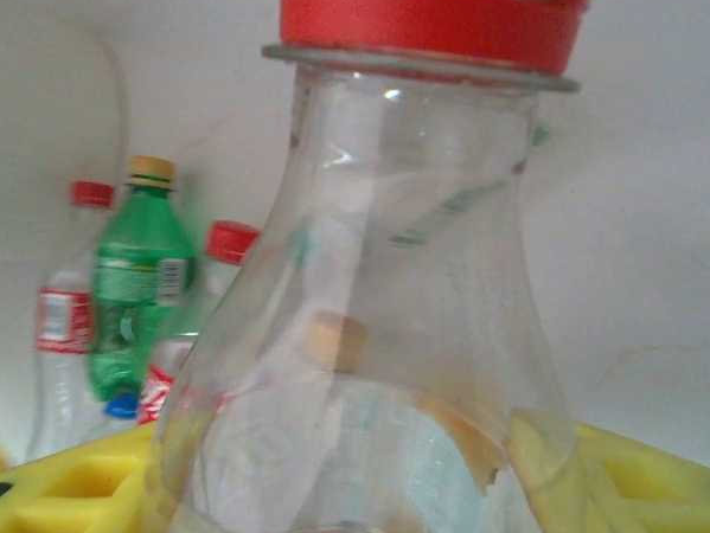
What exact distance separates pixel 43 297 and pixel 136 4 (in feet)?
0.822

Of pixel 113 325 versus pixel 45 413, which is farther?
pixel 45 413

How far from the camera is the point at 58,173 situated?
1.151 ft

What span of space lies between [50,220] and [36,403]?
236 millimetres

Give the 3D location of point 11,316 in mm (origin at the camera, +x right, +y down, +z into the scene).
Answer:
(-395, 58, 532)

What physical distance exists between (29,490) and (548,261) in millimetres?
183

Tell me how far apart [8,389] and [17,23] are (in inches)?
15.73

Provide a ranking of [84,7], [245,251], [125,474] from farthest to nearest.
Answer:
[84,7] → [245,251] → [125,474]

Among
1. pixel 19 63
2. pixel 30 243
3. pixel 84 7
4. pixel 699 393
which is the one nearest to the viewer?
pixel 699 393

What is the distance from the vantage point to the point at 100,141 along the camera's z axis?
0.372 metres

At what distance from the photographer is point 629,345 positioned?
6.88 inches

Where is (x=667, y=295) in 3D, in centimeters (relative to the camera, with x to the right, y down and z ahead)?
(11.4, 1.1, 16.8)

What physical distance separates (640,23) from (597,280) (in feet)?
0.325

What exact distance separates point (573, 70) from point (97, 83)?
0.366 metres

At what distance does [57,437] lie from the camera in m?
0.347

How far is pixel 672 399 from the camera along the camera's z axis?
0.166m

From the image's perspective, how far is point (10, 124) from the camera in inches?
12.59

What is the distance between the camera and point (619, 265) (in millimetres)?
177

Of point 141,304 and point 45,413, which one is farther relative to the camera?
point 45,413

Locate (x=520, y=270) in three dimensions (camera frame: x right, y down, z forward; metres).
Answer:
(0.071, 0.002, 0.199)

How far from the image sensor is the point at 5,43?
33.1 centimetres

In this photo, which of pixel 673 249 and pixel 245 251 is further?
pixel 245 251

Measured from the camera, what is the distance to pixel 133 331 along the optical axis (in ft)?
0.973
